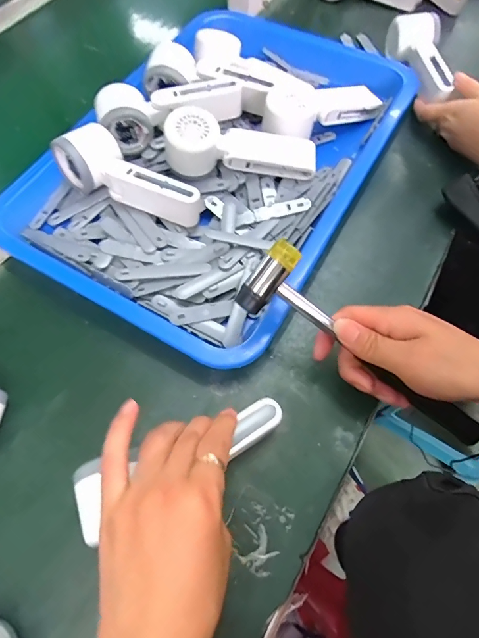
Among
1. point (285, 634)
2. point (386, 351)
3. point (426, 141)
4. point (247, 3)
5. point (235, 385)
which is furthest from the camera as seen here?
point (285, 634)

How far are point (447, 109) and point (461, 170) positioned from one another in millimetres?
71

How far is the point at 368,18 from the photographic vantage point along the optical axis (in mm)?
653

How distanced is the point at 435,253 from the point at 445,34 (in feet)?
1.661

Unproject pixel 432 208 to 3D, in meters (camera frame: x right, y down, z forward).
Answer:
(0.225, -0.129, 0.446)

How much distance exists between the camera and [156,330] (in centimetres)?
33.8

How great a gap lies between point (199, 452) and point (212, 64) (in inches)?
17.81

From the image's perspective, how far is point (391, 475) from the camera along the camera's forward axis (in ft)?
3.242

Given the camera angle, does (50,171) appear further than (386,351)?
Yes

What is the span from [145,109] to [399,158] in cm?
31.1

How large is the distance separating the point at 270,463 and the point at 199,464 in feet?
0.340

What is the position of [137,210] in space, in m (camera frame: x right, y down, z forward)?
(-0.111, -0.118, 0.416)

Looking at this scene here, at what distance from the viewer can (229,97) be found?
0.447 meters

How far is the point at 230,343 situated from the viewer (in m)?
0.361

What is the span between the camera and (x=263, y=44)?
552 millimetres

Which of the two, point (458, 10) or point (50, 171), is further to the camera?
point (458, 10)

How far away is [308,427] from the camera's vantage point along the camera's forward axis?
0.336 metres

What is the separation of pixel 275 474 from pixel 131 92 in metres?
0.437

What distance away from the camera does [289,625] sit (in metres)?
0.762

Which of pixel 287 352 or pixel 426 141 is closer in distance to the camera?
pixel 287 352

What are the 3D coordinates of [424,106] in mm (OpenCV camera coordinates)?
(229, -264, 475)

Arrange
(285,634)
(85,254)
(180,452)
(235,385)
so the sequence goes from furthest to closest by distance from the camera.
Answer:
(285,634)
(85,254)
(235,385)
(180,452)

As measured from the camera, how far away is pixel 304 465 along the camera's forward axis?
324mm
